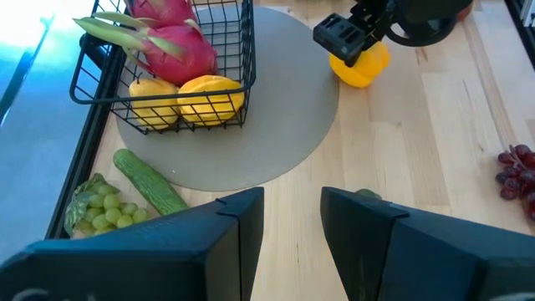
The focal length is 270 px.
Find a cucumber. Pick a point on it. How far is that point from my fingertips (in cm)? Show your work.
Where the fingertips would meet: at (294, 200), depth: about 11.0 cm
Cucumber: at (151, 184), depth: about 36.8 cm
Forward = object depth - fingertip depth = 36.8 - 11.0 = 25.8 cm
Right of the fingertips: about -17.1 cm
Down from the fingertips: about 2.4 cm
Total distance = sqrt(forward^2 + right^2 + down^2) = sqrt(25.8^2 + (-17.1)^2 + 2.4^2) = 31.0 cm
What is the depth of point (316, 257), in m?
0.35
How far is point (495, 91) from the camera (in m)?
0.45
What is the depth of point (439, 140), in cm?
41.7
